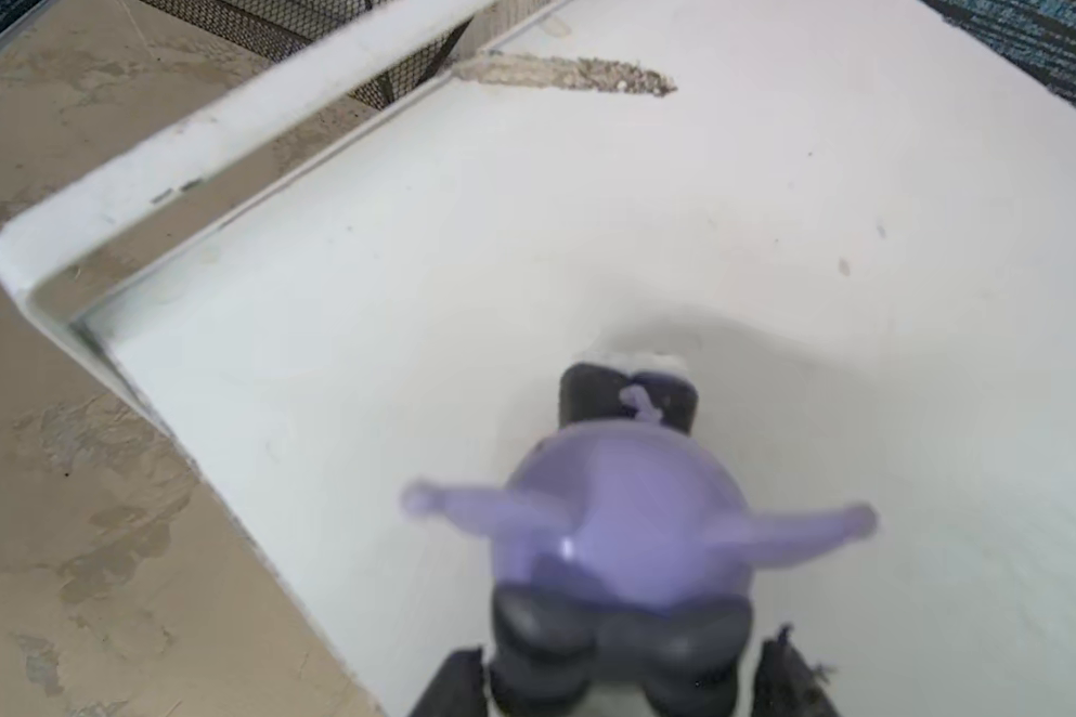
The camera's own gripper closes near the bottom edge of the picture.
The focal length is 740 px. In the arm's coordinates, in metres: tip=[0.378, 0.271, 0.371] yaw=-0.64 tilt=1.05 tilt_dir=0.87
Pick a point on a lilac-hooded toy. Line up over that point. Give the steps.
Lilac-hooded toy: at (614, 530)
Where the gripper would land: (615, 699)
Gap right in the picture ~ -0.002 m
Gap up in the picture ~ 0.015 m
Picture right, in the arm's axes = (cos(yaw), sin(yaw)) = (cos(-0.64), sin(-0.64)) = (0.802, -0.597)
Picture up, in the arm's axes = (-sin(yaw), cos(yaw)) = (0.597, 0.802)
Move = gap right * picture right + gap up * picture up = -0.002 * (0.802, -0.597) + 0.015 * (0.597, 0.802) = (0.007, 0.013) m
Target = tip + move = (0.378, 0.271) + (0.007, 0.013) = (0.385, 0.284) m
Length of the move = sqrt(0.007**2 + 0.013**2) = 0.015 m
Lined up to begin with (within 0.02 m)? 0.015 < 0.02, so yes
